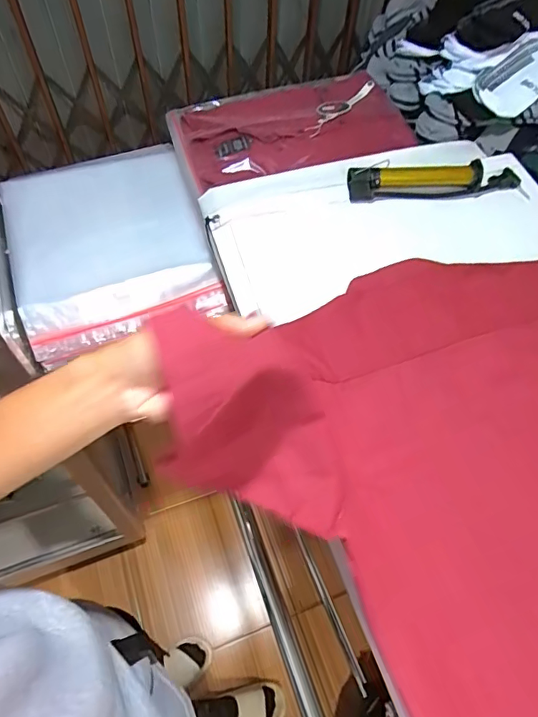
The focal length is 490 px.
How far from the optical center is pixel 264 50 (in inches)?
59.00

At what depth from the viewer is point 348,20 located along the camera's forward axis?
1.533 m

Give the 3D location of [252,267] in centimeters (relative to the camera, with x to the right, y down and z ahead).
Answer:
(-2.4, -13.2, 71.5)

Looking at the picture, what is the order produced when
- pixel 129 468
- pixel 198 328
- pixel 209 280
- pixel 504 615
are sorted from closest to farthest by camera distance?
pixel 198 328 < pixel 504 615 < pixel 209 280 < pixel 129 468

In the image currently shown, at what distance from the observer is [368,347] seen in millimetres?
555

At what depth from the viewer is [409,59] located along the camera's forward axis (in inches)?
33.16

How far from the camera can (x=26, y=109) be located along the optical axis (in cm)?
151.0

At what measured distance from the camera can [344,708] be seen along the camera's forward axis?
119.8cm

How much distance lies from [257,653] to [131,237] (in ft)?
3.537

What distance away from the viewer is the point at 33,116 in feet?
5.041

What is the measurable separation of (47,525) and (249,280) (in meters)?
0.898

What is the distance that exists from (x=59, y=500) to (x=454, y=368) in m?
0.948

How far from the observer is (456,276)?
2.027 feet

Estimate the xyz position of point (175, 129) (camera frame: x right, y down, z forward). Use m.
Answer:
(-0.158, -0.387, 0.832)

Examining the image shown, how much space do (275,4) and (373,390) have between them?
4.454ft

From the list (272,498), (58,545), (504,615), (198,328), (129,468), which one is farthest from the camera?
(129,468)

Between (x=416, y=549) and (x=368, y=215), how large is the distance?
447 mm

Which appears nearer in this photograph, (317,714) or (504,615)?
(504,615)

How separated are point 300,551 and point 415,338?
0.945 meters

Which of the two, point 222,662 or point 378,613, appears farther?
point 222,662

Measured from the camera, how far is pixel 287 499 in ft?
1.229

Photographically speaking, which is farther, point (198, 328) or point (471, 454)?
point (471, 454)

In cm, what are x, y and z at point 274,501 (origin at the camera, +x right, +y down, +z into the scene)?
(0.4, 11.0, 37.8)
